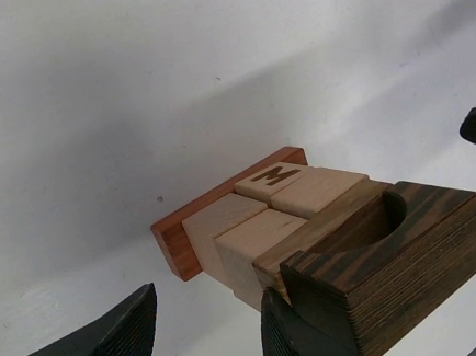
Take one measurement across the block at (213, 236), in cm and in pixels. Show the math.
Physical span ≈ 3.7 cm
Edges: (200, 264), (235, 194)
Apparent span = √((235 − 200)² + (264 − 194)²) = 78 px
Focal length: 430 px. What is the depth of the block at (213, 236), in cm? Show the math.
Depth = focal length × physical span ÷ apparent span = 430 × 3.7 ÷ 78 = 20.4 cm
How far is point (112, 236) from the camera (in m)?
0.198
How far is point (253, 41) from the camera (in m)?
0.210
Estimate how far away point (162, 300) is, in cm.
22.1
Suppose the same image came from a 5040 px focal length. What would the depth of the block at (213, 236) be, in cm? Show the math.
Depth = focal length × physical span ÷ apparent span = 5040 × 3.7 ÷ 78 = 239.1 cm
